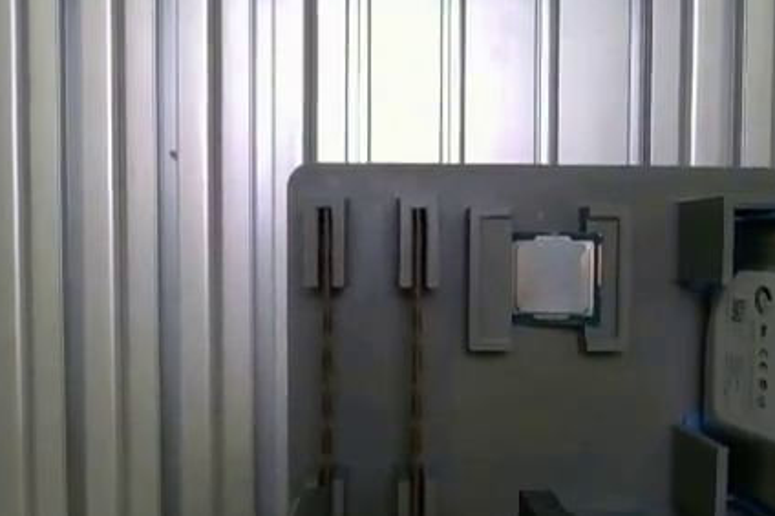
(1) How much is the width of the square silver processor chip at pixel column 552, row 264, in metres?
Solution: 0.031 m.
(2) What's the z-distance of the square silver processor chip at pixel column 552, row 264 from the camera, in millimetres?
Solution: 287 mm.
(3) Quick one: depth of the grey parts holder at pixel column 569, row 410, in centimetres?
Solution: 29.8 cm.
